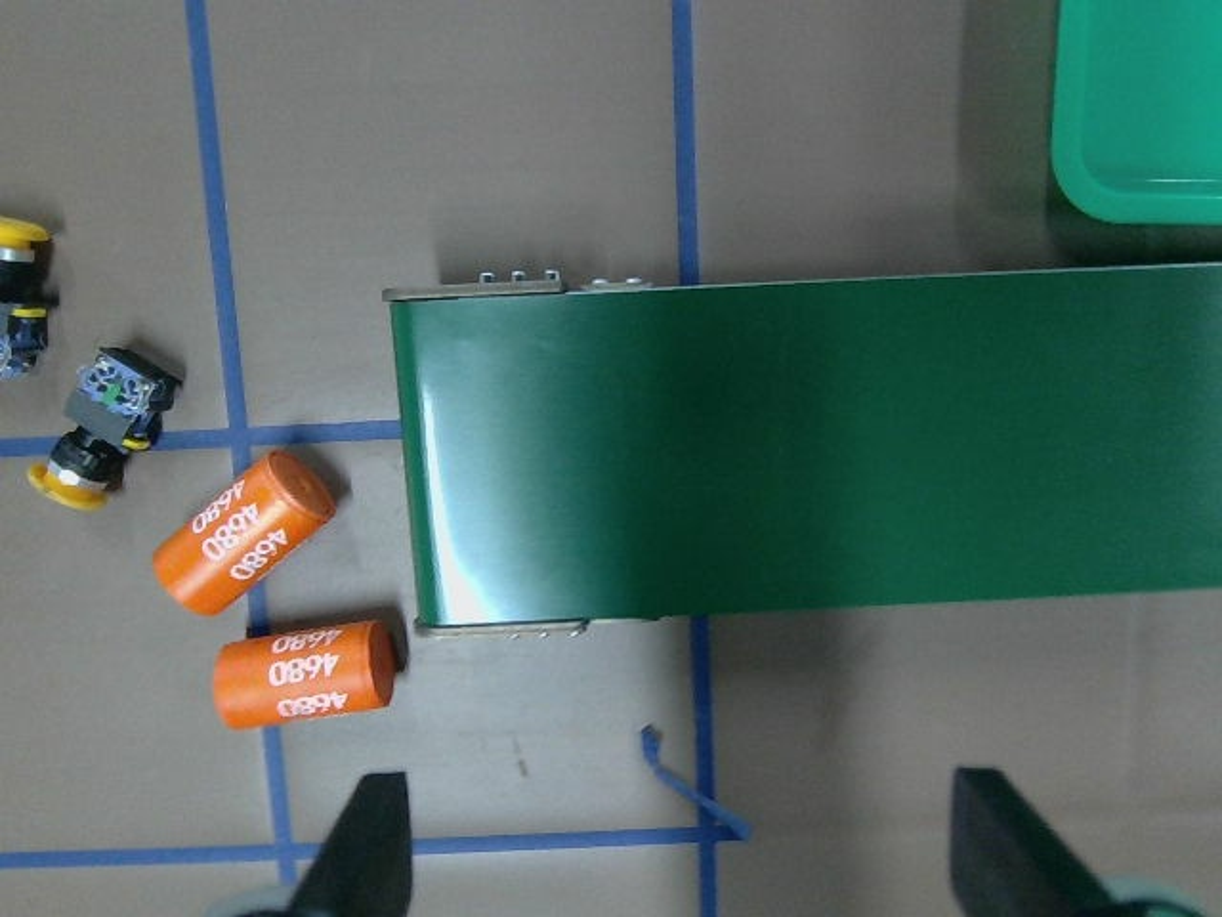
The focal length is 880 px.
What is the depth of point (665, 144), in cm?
44.6
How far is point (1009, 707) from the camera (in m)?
0.492
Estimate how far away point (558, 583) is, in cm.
40.6
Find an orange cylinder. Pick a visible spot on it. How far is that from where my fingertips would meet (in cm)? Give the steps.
Where the fingertips would meet: pixel (684, 779), depth ≈ 16.0 cm
Orange cylinder: pixel (277, 505), depth ≈ 42.6 cm
Forward = object depth - fingertip depth = 42.6 - 16.0 = 26.6 cm
Right of the fingertips ≈ -17.6 cm
Down from the fingertips ≈ -3.5 cm
Total distance = sqrt(forward^2 + right^2 + down^2) = sqrt(26.6^2 + (-17.6)^2 + (-3.5)^2) = 32.1 cm
